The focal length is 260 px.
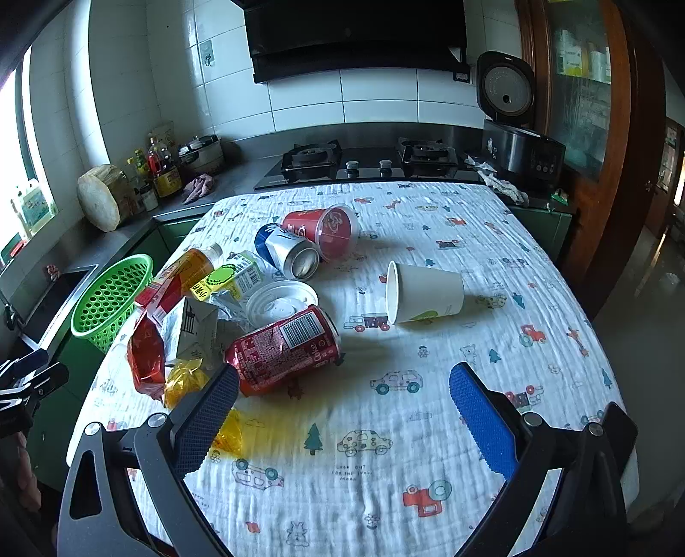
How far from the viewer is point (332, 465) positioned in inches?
8.00

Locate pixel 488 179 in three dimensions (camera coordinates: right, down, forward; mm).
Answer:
(448, -344, 665)

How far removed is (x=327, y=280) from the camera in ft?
1.270

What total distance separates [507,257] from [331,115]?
0.996 m

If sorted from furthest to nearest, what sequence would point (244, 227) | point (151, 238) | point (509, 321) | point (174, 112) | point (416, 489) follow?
1. point (174, 112)
2. point (151, 238)
3. point (244, 227)
4. point (509, 321)
5. point (416, 489)

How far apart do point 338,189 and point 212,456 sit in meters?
0.630

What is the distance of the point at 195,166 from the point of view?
94.5 cm

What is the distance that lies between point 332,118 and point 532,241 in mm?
981

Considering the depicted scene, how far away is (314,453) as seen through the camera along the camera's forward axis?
0.213m

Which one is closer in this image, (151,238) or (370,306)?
(370,306)

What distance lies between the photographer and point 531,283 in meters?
0.337

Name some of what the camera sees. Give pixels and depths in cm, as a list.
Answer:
- yellow-green juice box (231, 277): 34.8 cm
- white paper cup (424, 294): 27.9 cm
- crumpled yellow wrapper (186, 381): 18.4 cm
- white lid (281, 300): 36.2 cm
- red cola can (285, 349): 23.4 cm
- table (428, 493): 17.2 cm

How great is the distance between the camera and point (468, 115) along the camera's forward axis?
0.891 m

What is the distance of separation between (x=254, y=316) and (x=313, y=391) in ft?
0.426

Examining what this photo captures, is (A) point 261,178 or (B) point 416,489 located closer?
(B) point 416,489

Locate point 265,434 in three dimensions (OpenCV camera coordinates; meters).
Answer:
(-0.077, 0.143, 0.229)

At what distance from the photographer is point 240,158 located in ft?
3.674

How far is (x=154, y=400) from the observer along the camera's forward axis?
0.841 feet
